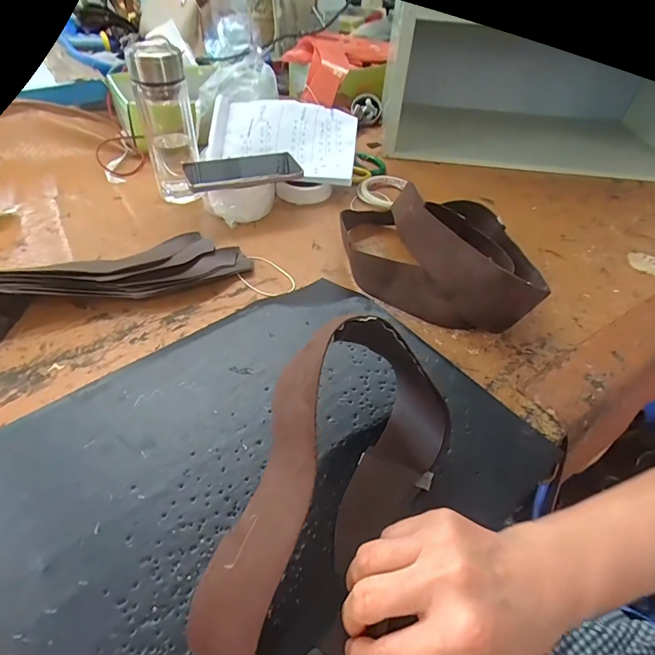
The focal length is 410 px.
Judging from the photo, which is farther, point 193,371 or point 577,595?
point 193,371

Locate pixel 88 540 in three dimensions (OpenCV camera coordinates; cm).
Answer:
(-16.4, 14.7, 28.2)

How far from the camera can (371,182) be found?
70.1 cm

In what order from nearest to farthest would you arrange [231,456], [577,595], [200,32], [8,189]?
[577,595], [231,456], [8,189], [200,32]

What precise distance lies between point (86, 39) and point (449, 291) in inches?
52.72

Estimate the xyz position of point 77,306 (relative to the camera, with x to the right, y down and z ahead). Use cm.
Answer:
(-28.4, -2.4, 46.5)

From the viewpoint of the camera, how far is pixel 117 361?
0.412m

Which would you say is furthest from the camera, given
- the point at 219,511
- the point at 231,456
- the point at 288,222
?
the point at 288,222

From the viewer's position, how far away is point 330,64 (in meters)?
0.896

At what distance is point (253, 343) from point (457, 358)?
215mm

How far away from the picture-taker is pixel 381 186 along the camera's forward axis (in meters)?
0.692

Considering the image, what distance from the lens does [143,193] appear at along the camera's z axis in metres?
0.639

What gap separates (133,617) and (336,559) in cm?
13.1

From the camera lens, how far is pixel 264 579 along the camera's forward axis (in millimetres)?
226

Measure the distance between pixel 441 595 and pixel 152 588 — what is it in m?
0.184

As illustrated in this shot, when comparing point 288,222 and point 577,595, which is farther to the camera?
point 288,222

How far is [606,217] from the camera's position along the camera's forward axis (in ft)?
2.145

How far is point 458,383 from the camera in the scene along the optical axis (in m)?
0.390

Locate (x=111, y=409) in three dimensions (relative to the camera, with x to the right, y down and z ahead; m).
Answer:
(-0.186, 0.070, 0.352)

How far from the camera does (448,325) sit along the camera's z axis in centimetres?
46.9

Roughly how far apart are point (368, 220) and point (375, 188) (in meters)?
0.135

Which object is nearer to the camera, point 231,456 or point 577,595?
point 577,595

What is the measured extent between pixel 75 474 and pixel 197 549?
0.374ft
